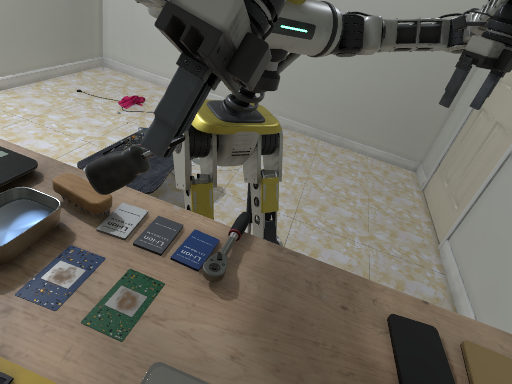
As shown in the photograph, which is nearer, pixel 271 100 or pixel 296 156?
pixel 296 156

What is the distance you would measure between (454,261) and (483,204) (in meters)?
0.375

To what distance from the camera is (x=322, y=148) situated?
3.245 m

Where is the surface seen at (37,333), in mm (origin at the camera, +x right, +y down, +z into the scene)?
(-224, 145, 345)

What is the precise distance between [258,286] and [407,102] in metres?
3.057

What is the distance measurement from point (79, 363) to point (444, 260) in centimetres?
228.7

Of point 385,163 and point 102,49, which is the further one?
point 102,49

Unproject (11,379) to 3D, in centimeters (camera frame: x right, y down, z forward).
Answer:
(-19.6, 15.0, 27.0)

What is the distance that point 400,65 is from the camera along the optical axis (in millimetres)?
2915

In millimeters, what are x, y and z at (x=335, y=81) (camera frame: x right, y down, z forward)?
(737, -1024, 3121)

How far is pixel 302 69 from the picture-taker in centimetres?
315.1

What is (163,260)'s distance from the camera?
1.526 feet

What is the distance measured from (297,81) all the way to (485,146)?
168.0 centimetres

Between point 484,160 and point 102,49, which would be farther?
point 102,49

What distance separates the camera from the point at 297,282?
491 millimetres

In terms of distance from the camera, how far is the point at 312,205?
7.713 ft

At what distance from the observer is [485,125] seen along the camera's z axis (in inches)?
90.83

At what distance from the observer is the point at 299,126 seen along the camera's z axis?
11.167 ft

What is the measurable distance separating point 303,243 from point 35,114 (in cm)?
215.0

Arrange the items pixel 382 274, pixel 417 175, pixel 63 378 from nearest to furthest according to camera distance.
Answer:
1. pixel 63 378
2. pixel 382 274
3. pixel 417 175

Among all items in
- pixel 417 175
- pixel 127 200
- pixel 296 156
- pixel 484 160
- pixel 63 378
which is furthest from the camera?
pixel 417 175

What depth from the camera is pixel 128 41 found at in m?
3.490

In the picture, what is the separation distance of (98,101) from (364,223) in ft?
7.914
